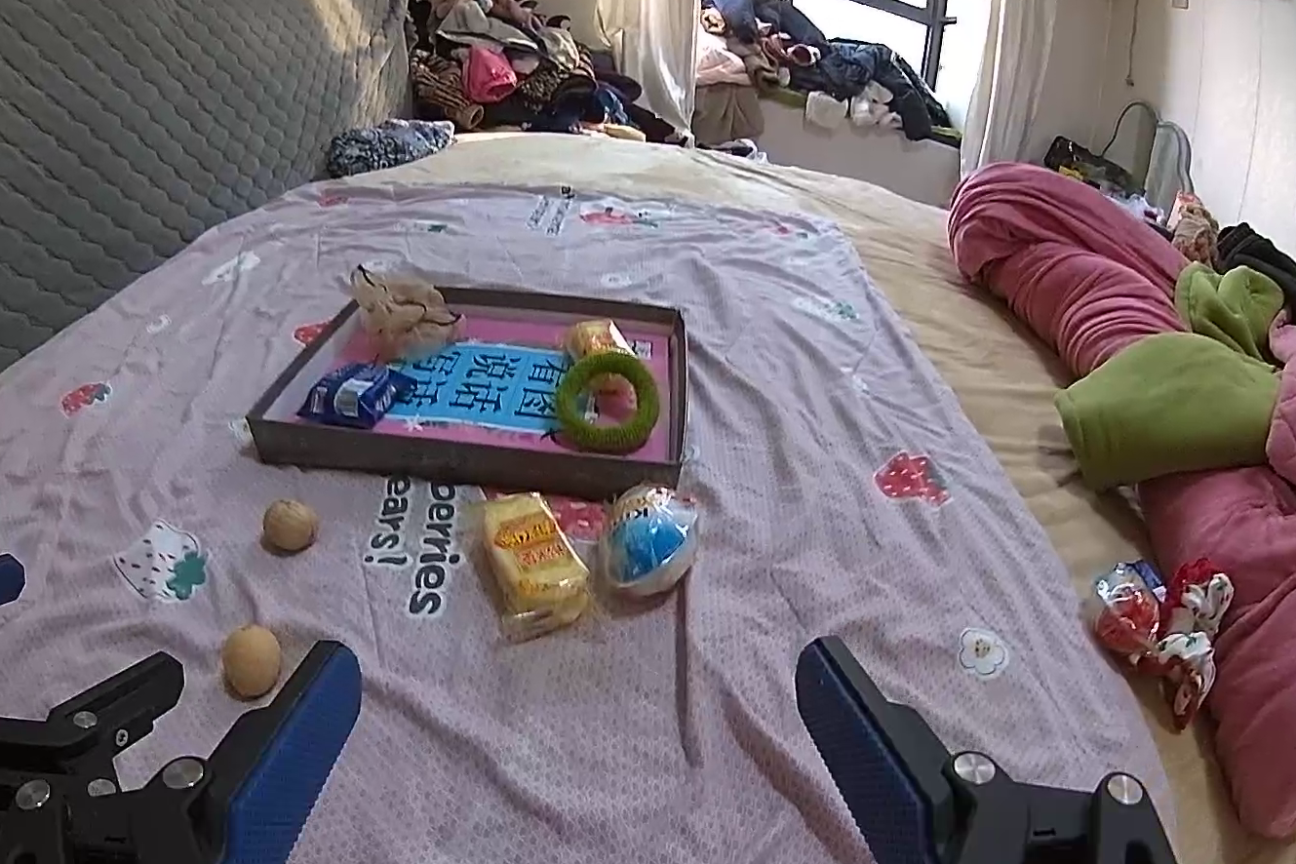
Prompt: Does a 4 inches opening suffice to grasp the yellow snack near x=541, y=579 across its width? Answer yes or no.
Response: Yes.

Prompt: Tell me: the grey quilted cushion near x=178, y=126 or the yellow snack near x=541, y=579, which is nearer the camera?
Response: The yellow snack.

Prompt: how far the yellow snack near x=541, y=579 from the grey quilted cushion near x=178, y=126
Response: 39.8 inches.

